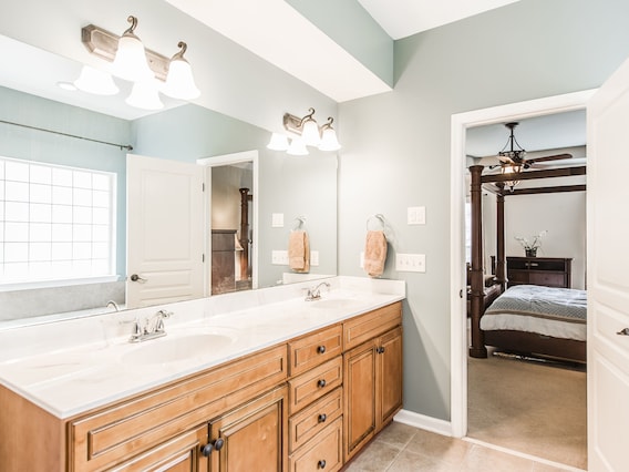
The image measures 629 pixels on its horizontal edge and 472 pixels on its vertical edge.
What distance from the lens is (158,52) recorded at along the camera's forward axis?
5.64ft

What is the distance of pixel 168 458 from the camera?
45.6 inches

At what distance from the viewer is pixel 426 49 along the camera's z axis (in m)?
2.59

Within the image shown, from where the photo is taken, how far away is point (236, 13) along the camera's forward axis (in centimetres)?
185

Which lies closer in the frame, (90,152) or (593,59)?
(90,152)

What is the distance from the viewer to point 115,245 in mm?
1590

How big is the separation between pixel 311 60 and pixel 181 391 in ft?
6.40

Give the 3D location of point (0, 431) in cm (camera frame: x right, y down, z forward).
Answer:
(-95, 59, 118)

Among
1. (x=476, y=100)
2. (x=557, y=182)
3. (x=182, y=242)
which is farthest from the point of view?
(x=557, y=182)

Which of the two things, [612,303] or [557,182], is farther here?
[557,182]

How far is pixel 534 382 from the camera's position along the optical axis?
336 cm

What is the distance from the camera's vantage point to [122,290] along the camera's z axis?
1613mm

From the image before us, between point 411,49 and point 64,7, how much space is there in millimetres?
2051

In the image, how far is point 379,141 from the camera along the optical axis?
278cm

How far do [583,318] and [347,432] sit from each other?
2913 mm

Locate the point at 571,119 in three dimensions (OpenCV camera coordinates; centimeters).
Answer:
(289, -131, 429)

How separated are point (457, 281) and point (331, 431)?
120 cm

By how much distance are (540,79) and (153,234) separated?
7.42 ft

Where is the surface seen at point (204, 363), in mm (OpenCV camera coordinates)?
(-354, 411, 1243)

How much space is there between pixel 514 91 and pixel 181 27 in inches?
74.1

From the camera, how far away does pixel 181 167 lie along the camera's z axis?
1.87 meters

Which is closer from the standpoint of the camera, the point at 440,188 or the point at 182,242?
the point at 182,242

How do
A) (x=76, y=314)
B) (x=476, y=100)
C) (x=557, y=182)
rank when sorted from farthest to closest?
(x=557, y=182) > (x=476, y=100) > (x=76, y=314)
